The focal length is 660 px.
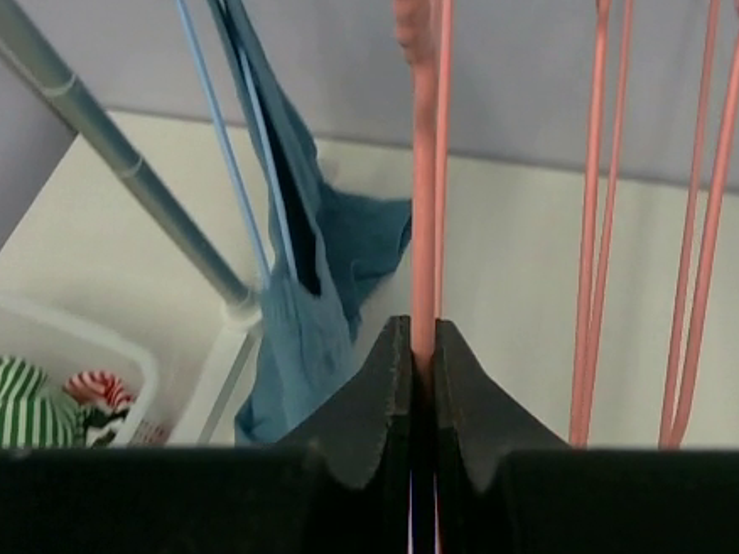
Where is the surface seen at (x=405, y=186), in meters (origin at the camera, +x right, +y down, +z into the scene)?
(0.041, -0.100, 0.725)

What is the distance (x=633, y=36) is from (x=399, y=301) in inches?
12.76

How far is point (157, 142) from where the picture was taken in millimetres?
850

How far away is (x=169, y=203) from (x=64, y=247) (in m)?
0.354

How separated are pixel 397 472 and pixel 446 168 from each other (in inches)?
26.03

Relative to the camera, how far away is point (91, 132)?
0.434 metres

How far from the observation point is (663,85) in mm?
538

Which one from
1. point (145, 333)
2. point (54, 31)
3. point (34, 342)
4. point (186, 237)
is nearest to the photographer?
point (186, 237)

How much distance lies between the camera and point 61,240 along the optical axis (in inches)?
31.87

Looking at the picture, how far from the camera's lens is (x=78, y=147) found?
0.880m

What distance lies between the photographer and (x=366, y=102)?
0.701 metres

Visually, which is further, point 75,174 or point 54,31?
point 75,174

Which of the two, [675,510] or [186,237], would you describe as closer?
[675,510]

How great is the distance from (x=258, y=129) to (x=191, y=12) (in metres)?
0.352

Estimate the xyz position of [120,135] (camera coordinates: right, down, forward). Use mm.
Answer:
(-166, -95, 453)

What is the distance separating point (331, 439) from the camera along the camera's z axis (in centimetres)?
8.3

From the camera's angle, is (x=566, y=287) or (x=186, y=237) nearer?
(x=186, y=237)

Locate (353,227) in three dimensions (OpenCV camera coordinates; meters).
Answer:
(-0.016, -0.054, 0.710)

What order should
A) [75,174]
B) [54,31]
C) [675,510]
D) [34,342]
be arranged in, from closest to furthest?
[675,510] < [34,342] < [54,31] < [75,174]

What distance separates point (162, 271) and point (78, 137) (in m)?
0.275

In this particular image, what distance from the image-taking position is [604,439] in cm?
55.2

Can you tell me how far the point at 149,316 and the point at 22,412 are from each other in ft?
0.630

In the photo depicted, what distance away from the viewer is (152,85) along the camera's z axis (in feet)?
2.684
